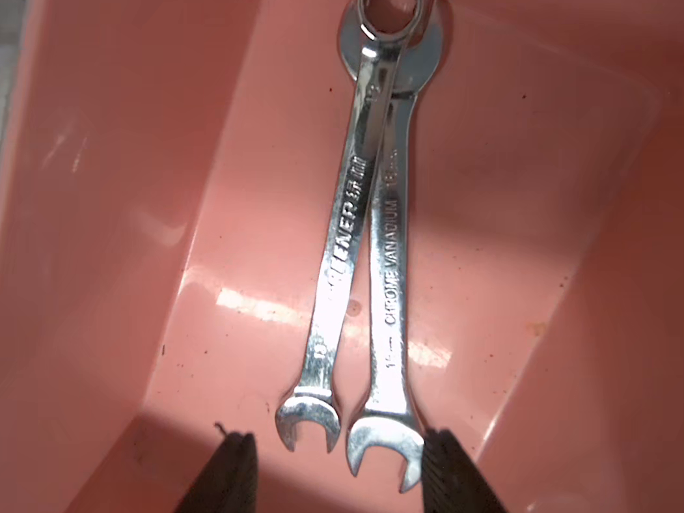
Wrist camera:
Q1. Does reaching the small silver open-end wrench at (308,403) mean moving the hand left or right?
A1. left

Q2. How far is the small silver open-end wrench at (308,403) from me, looking through this camera?
A2. around 16.8cm

